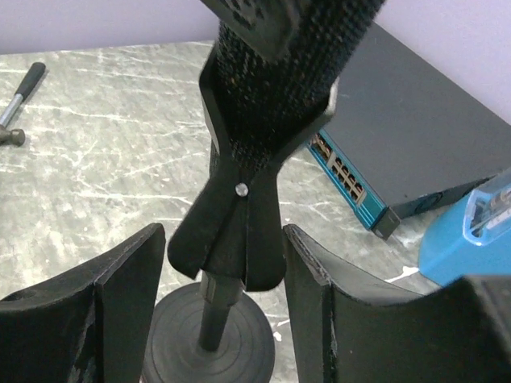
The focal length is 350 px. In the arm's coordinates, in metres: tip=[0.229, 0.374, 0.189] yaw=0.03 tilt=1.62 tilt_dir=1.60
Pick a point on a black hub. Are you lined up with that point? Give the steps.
Black hub: pixel (178, 363)
Where the gripper would land if lowered straight down: (202, 357)
Gap right in the picture: about -0.018 m
Gap up in the picture: about -0.004 m
Picture right, in the arm's axes = (cos(yaw), sin(yaw)) = (cos(0.03), sin(0.03)) = (1.000, 0.030)
Picture up, in the arm's axes = (-sin(yaw), cos(yaw)) = (-0.030, 1.000)
Move = gap right * picture right + gap up * picture up = -0.018 * (1.000, 0.030) + (-0.004) * (-0.030, 1.000) = (-0.018, -0.005) m
Goal = tip + move = (0.229, 0.374) + (-0.018, -0.005) = (0.211, 0.369) m
Length of the move = sqrt((-0.018)^2 + (-0.005)^2) = 0.019 m
Lined up (within 0.02 m)? 0.019 < 0.02, so yes
